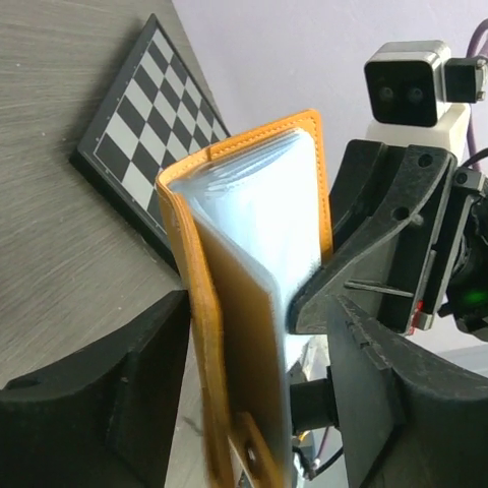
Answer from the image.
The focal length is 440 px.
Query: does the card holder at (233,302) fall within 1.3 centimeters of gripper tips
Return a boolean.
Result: false
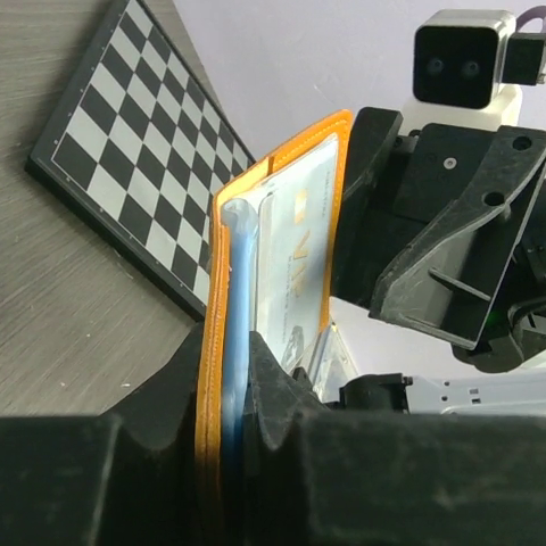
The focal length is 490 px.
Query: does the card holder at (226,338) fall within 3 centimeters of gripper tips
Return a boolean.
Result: false
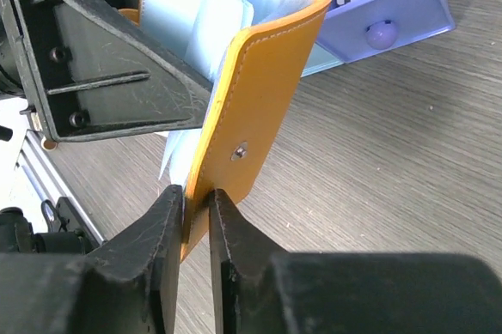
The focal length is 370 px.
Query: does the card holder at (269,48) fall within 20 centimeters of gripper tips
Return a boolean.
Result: true
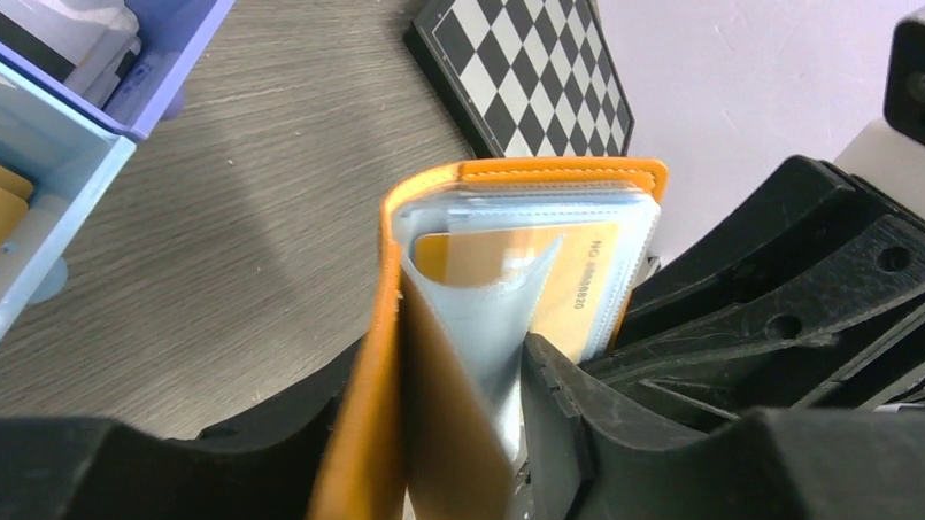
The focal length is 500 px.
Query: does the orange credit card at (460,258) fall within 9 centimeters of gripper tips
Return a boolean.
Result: true
